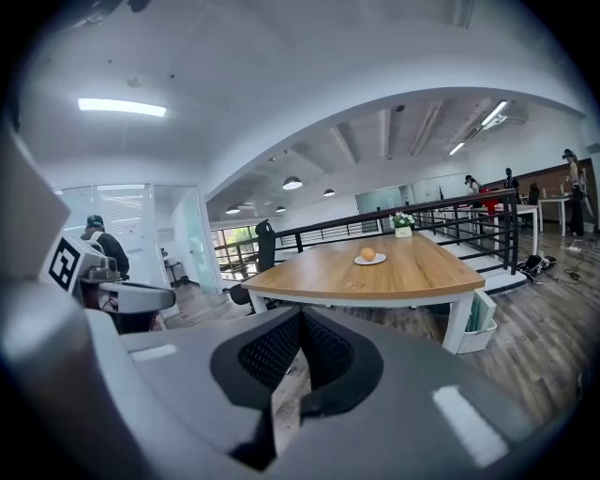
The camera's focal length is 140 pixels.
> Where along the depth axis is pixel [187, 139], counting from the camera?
Approx. 203 cm.
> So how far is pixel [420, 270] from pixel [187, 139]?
Approx. 379 cm.
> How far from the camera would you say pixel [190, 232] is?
Approx. 291 cm.
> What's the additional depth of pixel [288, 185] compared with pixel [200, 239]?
Approx. 87 cm.
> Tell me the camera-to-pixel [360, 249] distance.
Approx. 89 cm.
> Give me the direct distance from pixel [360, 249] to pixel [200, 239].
Approx. 315 cm.
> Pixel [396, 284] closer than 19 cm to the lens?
No.
